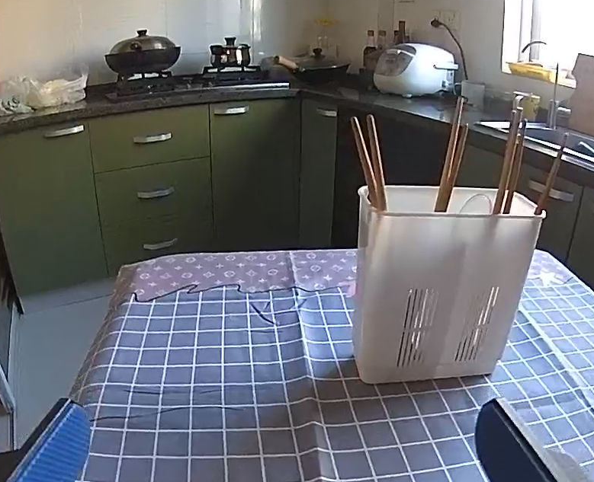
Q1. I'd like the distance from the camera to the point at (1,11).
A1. 1612 millimetres

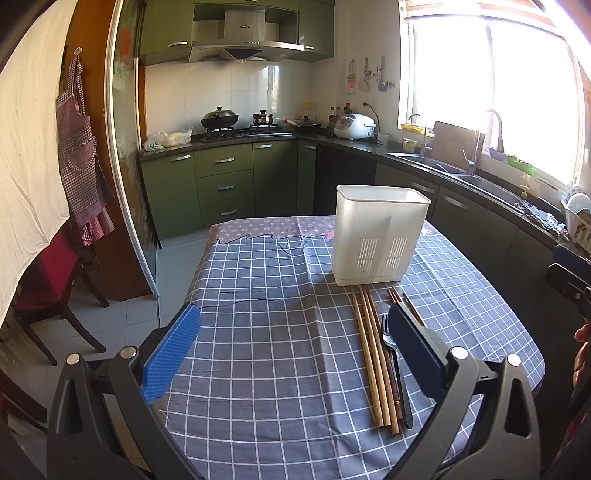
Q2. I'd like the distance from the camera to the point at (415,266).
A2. 430 millimetres

